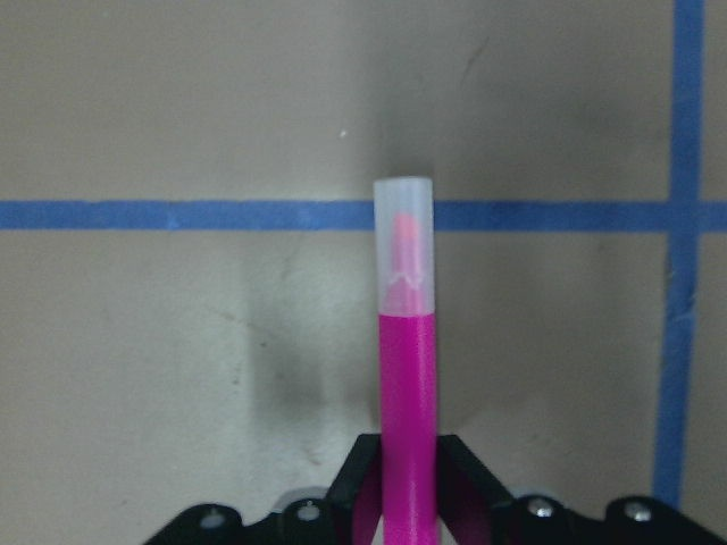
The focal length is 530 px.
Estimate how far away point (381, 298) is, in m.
0.15
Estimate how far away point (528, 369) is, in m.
0.18
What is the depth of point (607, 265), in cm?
17.6
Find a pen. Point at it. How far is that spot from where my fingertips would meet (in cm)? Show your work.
Where the fingertips would meet: pixel (407, 463), depth ≈ 16.0 cm
Pen: pixel (402, 199), depth ≈ 15.0 cm
Ahead = object depth − fingertip depth = 15.0 − 16.0 = -1.0 cm
Right of the fingertips ≈ -0.2 cm
Down from the fingertips ≈ -7.9 cm
Total distance = √(ahead² + right² + down²) = √((-1.0)² + (-0.2)² + (-7.9)²) = 8.0 cm
